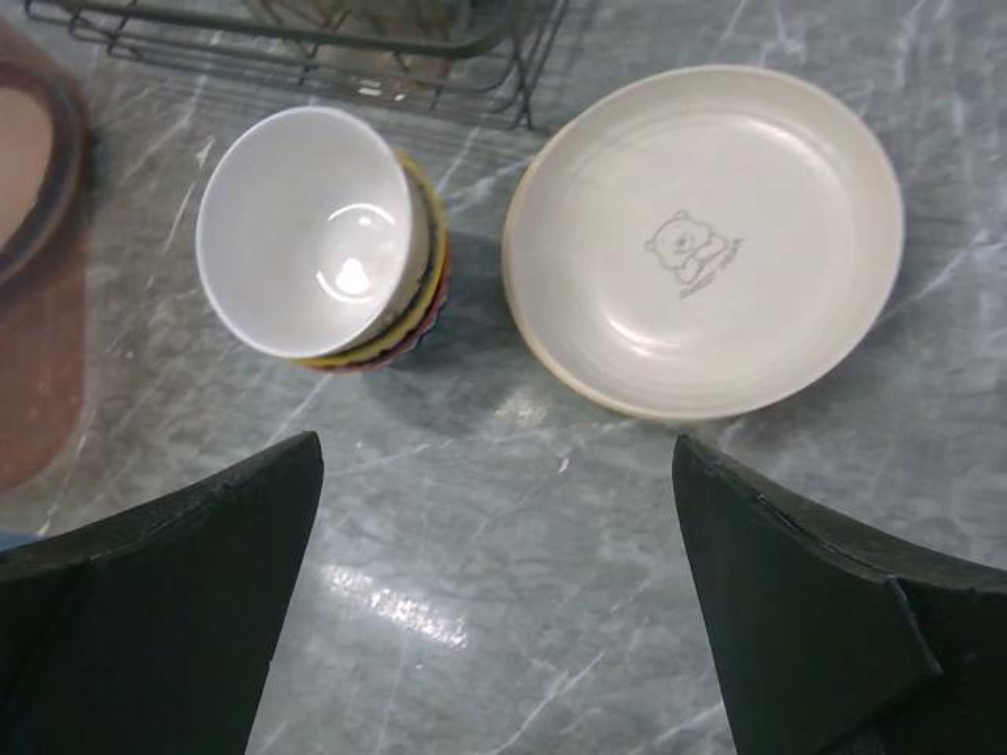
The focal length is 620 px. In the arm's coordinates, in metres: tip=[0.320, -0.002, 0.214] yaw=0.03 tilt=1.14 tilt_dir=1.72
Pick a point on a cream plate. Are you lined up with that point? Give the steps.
Cream plate: at (704, 232)
Spot straight below the gripper: (602, 497)
Gap right in the image ~ 0.064 m
Gap up in the image ~ 0.143 m
Image right, in the arm's axes = (cos(yaw), sin(yaw)) = (cos(0.03), sin(0.03)) = (1.000, 0.030)
Image up, in the arm's axes = (-sin(yaw), cos(yaw)) = (-0.030, 1.000)
Move = gap right * image right + gap up * image up = 0.064 * (1.000, 0.030) + 0.143 * (-0.030, 1.000) = (0.060, 0.145) m
Target = tip + move = (0.320, -0.002) + (0.060, 0.145) = (0.380, 0.143) m
Length of the move = sqrt(0.060**2 + 0.145**2) = 0.157 m
Lined up (within 0.02 m)? 0.157 >= 0.02, so no
